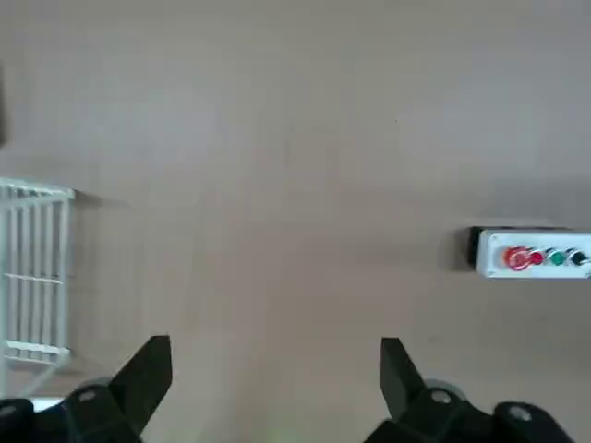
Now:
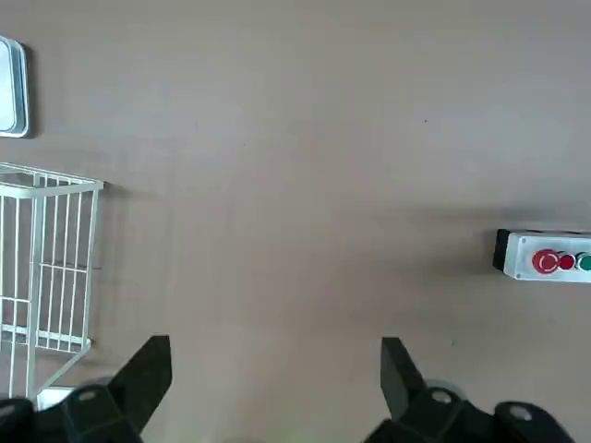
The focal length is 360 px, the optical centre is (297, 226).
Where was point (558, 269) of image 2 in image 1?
[528, 265]
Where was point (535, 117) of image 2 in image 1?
[503, 115]
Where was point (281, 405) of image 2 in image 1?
[261, 408]
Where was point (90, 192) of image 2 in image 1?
[60, 201]
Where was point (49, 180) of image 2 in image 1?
[17, 191]
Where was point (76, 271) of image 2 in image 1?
[47, 281]
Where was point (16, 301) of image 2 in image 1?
out of view
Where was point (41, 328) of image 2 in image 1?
[13, 339]
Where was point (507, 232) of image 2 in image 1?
[479, 229]
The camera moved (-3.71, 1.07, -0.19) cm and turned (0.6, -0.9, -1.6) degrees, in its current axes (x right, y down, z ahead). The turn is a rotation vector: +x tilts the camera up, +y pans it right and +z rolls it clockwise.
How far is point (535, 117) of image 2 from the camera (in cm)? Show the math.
Match in image 1: (503, 115)
Lens distortion: small
Without the rotation = (503, 115) rotated by (-0.6, 0.9, 1.6) degrees = (513, 124)
Parallax in x = 513 - 535 = -22 px
Pixels from centre = 513 - 297 = 216 px
Depth = (focal length * move right - pixels from centre * move ahead) / parallax = (360 * (-3.71) - 216 * (-0.19)) / (-22) = (-1335.6 - (-41.04)) / (-22) = -1294.56 / (-22) = 58.8 cm
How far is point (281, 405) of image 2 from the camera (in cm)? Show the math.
Match in image 1: (261, 408)
Lens distortion: small
Without the rotation = (261, 408) rotated by (-0.6, 0.9, 1.6) degrees = (261, 411)
Parallax in x = 261 - 281 = -20 px
Pixels from centre = 261 - 297 = -36 px
Depth = (focal length * move right - pixels from centre * move ahead) / parallax = (360 * (-3.71) - (-36) * (-0.19)) / (-20) = (-1335.6 - 6.84) / (-20) = -1342.44 / (-20) = 67.1 cm
